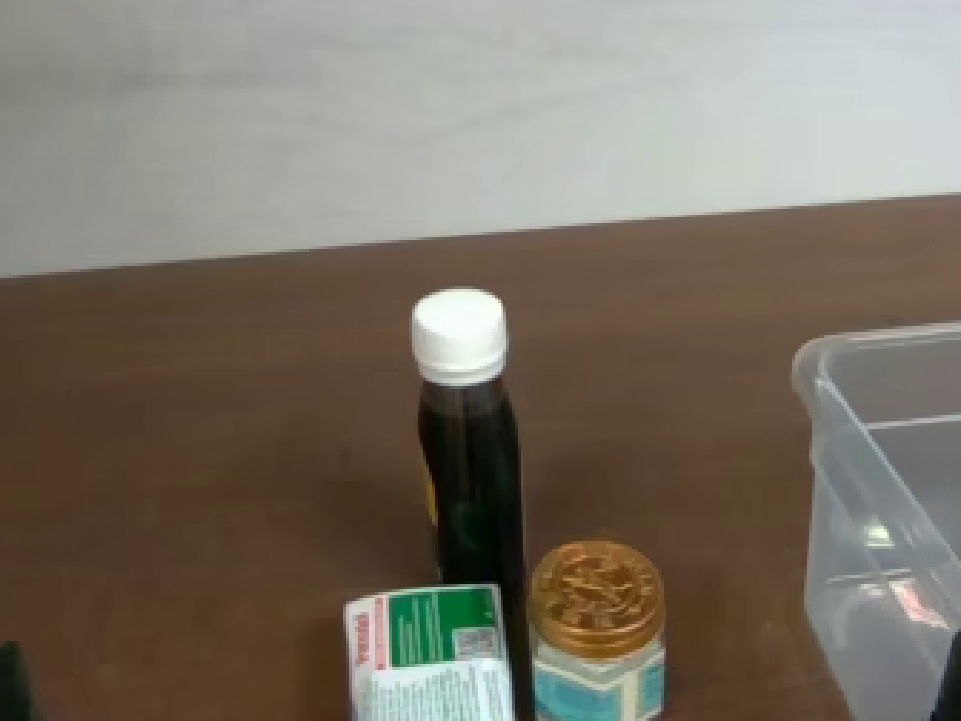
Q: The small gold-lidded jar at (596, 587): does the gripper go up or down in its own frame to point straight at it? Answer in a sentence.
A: In gripper coordinates, the vertical direction toward the small gold-lidded jar at (596, 587) is down.
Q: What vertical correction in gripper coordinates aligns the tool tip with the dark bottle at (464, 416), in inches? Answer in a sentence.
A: For the arm to point straight at the dark bottle at (464, 416), its up/down shift in the gripper frame is 3.0 inches down.
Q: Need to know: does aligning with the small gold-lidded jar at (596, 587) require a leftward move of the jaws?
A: no
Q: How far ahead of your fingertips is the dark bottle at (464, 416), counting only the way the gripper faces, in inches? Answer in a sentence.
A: The approach depth from the fingertips to the dark bottle at (464, 416) is about 7.4 inches.
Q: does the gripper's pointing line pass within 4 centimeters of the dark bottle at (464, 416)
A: no
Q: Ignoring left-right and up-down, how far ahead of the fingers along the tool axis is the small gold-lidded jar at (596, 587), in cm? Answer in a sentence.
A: Measured along the approach axis, the fingertips are short of the small gold-lidded jar at (596, 587) by 14.3 centimeters.
